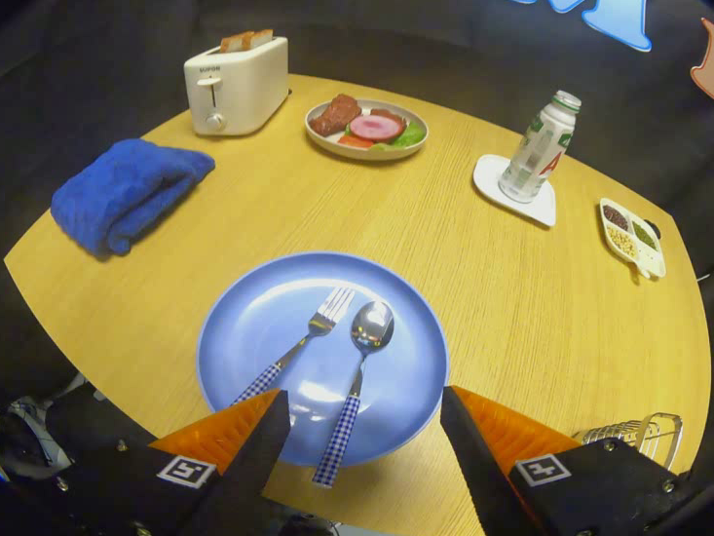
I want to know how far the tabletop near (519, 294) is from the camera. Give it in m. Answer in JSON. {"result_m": 0.296}
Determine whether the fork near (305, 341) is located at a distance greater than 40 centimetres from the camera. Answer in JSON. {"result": false}
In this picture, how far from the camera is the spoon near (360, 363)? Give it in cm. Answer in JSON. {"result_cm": 23.6}
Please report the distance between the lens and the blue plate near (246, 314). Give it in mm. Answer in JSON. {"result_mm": 250}
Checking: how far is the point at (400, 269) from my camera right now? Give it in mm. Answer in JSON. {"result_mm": 307}
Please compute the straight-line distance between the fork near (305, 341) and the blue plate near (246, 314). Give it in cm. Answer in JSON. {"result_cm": 5.6}
